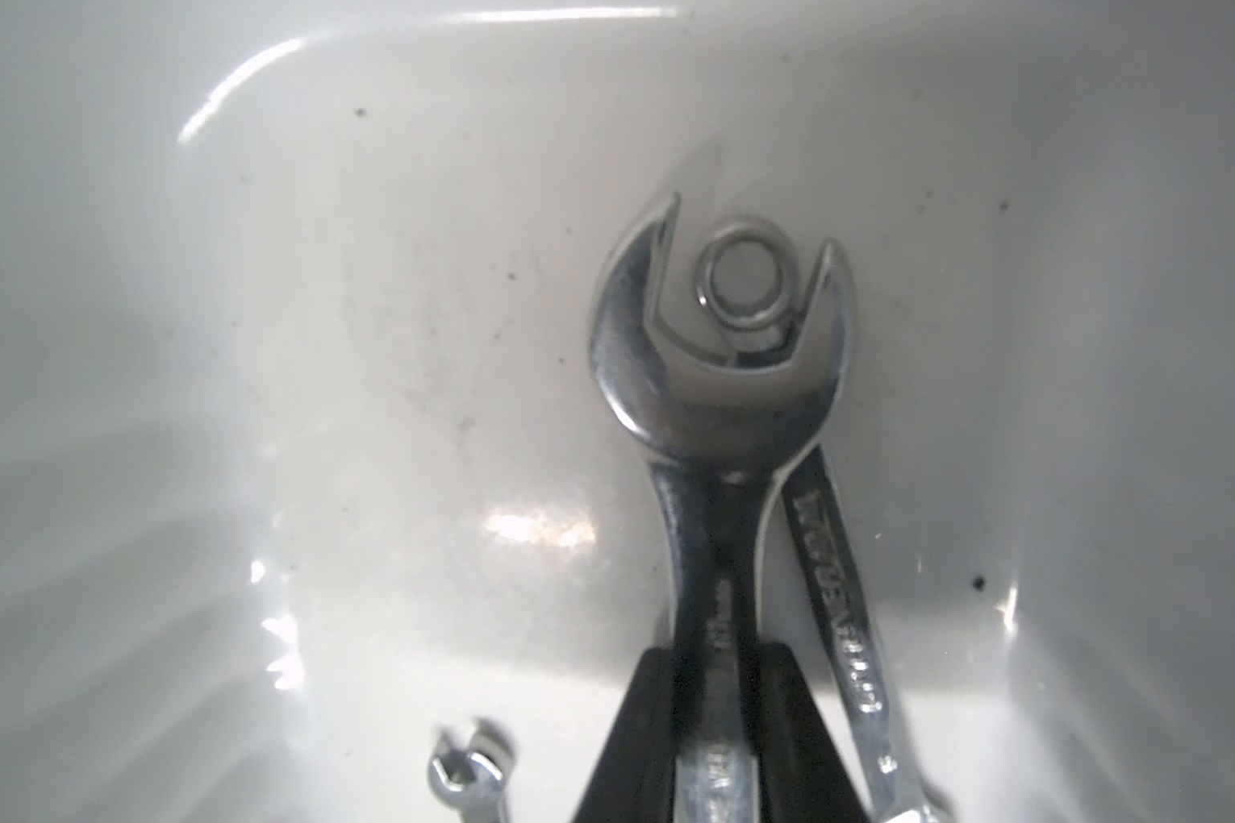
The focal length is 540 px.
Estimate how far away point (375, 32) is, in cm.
7.2
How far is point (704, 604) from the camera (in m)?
0.087
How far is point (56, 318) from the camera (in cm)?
7.4
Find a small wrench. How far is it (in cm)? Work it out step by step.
Position in the image: (467, 776)
Endpoints: (426, 771), (512, 771)
Span in the image = 512 - 426 = 86 px
Actual span ≈ 1.6 cm
Depth = focal length · actual span / span in the image = 540 · 1.6 / 86 = 10.0 cm
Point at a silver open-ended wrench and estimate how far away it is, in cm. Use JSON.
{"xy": [718, 376], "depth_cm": 8.0}
